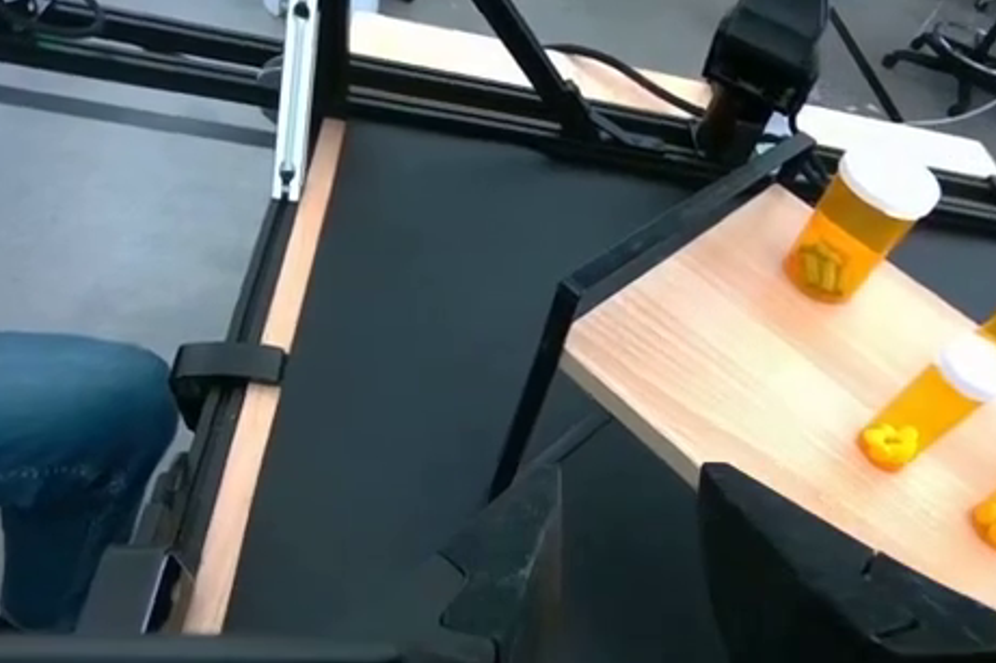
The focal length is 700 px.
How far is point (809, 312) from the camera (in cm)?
33.7
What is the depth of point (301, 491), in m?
0.377
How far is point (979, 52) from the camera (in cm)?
300.6
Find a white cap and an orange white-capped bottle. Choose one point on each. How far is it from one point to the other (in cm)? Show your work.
White cap: at (891, 182), depth ≈ 30.2 cm
Orange white-capped bottle: at (968, 376), depth ≈ 25.0 cm
Difference across the image ≈ 8.4 cm
Depth difference = 30.2 - 25.0 = 5.2 cm
Distance = √(difference across the image² + depth difference²) = √(8.4² + 5.2²) = 9.9 cm
